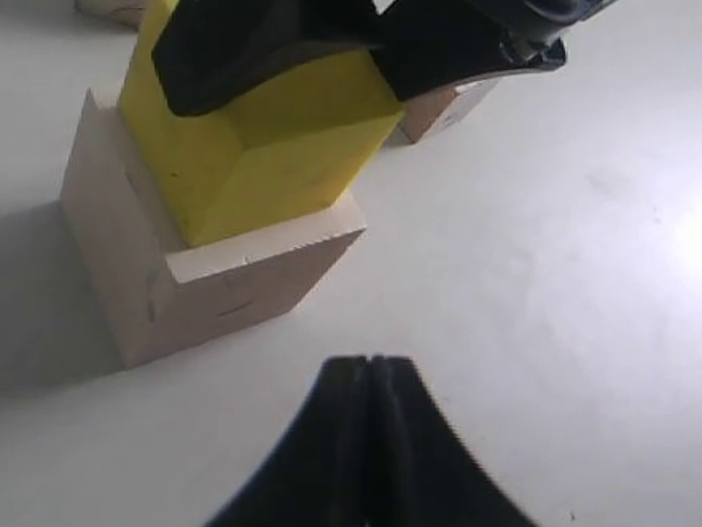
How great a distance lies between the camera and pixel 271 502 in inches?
3.11

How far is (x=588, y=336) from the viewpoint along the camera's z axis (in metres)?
0.427

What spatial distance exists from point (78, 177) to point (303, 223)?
8.9 cm

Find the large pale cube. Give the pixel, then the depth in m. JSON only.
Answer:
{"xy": [202, 277], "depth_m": 0.255}

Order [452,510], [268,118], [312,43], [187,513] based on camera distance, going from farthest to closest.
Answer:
[187,513] > [268,118] > [312,43] > [452,510]

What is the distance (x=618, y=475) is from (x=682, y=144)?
10.59 inches

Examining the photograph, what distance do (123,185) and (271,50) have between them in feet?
0.347

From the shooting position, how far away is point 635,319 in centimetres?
44.9

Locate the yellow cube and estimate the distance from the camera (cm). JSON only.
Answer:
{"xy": [266, 156], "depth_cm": 21.9}

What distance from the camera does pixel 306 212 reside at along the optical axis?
281mm

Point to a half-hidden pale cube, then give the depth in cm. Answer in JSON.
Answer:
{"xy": [444, 109], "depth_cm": 41.4}

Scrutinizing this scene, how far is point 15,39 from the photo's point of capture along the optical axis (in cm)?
35.9

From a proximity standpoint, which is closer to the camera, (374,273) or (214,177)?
(214,177)

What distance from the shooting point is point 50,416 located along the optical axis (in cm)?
29.4

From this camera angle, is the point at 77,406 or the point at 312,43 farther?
the point at 77,406

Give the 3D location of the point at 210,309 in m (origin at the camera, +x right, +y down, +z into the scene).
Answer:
(-0.051, 0.017, 0.290)

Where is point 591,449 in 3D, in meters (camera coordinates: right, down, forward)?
(0.118, 0.091, 0.393)

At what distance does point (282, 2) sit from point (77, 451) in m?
0.194

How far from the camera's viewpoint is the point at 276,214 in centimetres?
26.7

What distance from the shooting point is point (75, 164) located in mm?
296
